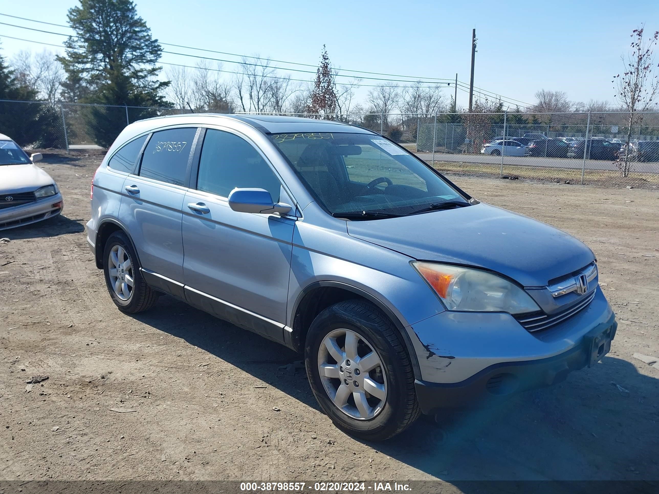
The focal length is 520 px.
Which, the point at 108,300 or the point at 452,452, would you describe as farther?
the point at 108,300

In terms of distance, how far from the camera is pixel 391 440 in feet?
10.3

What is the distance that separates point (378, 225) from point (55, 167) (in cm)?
1993

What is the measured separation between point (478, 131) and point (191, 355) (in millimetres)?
22322

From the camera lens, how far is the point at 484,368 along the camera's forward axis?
2.63 m

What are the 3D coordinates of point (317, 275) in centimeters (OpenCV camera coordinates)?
(-7, 17, 316)

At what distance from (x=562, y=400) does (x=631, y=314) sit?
2.02 meters

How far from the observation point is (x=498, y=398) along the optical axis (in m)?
2.74

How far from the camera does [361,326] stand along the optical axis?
290 cm

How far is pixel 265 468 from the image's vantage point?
2.88 m

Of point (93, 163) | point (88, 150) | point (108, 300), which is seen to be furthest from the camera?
point (88, 150)

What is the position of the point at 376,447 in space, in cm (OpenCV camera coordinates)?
(28, 119, 309)

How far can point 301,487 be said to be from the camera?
108 inches

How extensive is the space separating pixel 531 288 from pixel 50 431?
2.99 m

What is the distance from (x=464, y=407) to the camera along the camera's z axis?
2.73m

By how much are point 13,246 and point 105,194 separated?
12.7 feet

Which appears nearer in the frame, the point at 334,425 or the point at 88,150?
the point at 334,425

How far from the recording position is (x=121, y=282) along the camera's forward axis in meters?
5.13

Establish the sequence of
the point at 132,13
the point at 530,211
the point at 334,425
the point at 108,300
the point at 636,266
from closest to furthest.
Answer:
the point at 334,425
the point at 108,300
the point at 636,266
the point at 530,211
the point at 132,13

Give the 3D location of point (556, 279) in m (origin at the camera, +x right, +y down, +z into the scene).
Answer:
(1.29, 0.19, 2.98)

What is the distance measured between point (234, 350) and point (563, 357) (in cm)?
263

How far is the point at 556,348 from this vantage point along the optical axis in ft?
9.09
